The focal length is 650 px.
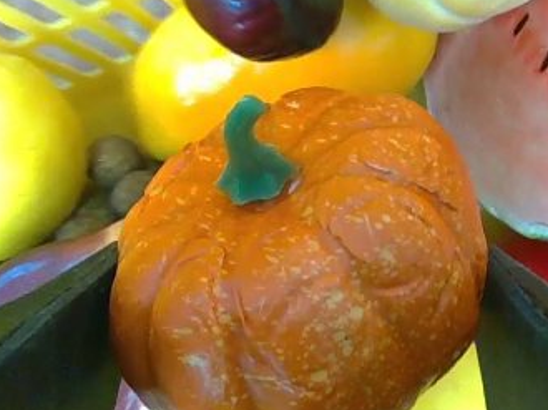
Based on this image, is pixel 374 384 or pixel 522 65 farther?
pixel 522 65

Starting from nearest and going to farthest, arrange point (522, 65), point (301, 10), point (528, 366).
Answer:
point (528, 366), point (301, 10), point (522, 65)

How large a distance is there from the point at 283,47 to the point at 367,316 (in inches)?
3.77

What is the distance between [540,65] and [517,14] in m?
0.02

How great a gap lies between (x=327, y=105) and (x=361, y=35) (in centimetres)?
7.8

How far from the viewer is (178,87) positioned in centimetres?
22.2

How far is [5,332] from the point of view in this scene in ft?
0.31

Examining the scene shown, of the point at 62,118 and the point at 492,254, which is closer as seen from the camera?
the point at 492,254

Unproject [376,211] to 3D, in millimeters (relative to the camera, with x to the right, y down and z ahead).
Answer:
(17, 1, 106)

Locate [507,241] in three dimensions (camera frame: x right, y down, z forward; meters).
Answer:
(0.077, 0.012, 0.208)

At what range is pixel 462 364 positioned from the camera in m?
0.17

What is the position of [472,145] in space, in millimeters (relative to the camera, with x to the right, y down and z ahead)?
(66, -20, 209)

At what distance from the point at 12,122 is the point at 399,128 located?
0.13m

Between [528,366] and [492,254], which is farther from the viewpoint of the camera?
[492,254]

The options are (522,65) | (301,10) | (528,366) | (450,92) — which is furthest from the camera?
(450,92)

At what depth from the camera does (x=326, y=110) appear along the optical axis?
0.13m

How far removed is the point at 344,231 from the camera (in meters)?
0.10

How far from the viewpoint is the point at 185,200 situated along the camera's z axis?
4.91 inches

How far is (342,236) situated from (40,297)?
0.05m

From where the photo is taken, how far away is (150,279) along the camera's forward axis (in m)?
0.11

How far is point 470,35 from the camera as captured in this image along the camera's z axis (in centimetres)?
21.5

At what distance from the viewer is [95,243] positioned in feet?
0.63
